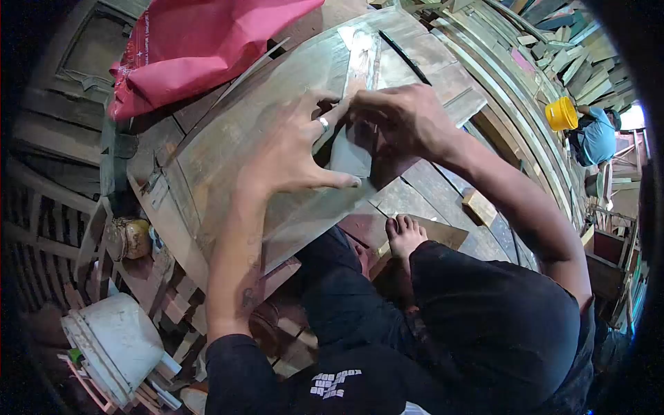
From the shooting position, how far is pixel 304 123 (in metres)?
0.23

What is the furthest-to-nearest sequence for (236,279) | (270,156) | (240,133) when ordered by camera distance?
(240,133)
(236,279)
(270,156)

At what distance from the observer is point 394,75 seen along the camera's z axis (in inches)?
10.70

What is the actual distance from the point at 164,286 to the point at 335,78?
60.1 centimetres

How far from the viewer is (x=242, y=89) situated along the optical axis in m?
0.29

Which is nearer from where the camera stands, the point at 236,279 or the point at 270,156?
the point at 270,156

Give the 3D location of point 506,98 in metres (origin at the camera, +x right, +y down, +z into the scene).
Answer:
(1.009, -0.649, 0.754)

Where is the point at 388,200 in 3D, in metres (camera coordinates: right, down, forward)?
(0.281, -0.054, 0.986)

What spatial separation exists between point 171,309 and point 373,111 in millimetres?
692

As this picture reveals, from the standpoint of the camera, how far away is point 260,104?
0.908 ft

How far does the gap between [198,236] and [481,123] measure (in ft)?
4.11

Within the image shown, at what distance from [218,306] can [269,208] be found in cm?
16.5

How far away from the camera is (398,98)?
0.19 metres

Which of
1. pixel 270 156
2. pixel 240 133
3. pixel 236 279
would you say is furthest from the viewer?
pixel 240 133

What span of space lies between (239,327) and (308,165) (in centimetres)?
25.4

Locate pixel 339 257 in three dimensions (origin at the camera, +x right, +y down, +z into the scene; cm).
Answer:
(2.4, 10.5, 49.3)

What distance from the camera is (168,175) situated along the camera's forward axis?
30.7 centimetres

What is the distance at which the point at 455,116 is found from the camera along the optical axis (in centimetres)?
28.1

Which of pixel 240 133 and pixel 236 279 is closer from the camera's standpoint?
pixel 236 279

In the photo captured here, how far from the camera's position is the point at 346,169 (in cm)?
26.3

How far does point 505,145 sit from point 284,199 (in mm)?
1169

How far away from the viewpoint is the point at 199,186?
0.30 m
